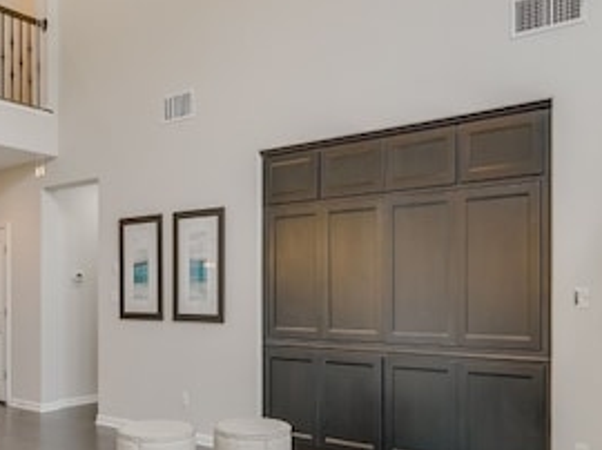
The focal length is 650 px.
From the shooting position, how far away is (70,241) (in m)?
7.11

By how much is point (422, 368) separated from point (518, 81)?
190 cm

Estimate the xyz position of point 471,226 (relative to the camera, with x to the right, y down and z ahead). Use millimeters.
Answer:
(1058, 31, 4365)

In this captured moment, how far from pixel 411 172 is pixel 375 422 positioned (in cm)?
174

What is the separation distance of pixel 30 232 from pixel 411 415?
15.4ft

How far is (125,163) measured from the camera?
244 inches

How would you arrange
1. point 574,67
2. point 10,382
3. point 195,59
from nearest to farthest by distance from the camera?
point 574,67 < point 195,59 < point 10,382

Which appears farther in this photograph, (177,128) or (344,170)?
(177,128)

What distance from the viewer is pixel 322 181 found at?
498cm

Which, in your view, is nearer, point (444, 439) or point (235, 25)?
point (444, 439)

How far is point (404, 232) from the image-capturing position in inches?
181

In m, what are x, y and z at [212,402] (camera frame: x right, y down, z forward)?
(-0.76, 1.52, 5.38)

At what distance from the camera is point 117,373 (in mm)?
6011

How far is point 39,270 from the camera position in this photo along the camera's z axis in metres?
6.81

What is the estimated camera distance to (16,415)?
251 inches

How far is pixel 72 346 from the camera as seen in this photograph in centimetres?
701

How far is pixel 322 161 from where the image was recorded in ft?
16.4

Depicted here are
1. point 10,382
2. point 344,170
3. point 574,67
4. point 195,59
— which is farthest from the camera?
point 10,382

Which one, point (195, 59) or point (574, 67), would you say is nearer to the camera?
point (574, 67)

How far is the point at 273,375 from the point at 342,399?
63 centimetres

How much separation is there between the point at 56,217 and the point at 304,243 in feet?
10.9

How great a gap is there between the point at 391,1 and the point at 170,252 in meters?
2.67

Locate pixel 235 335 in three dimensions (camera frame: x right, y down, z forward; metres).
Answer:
(-0.56, 0.93, 5.33)
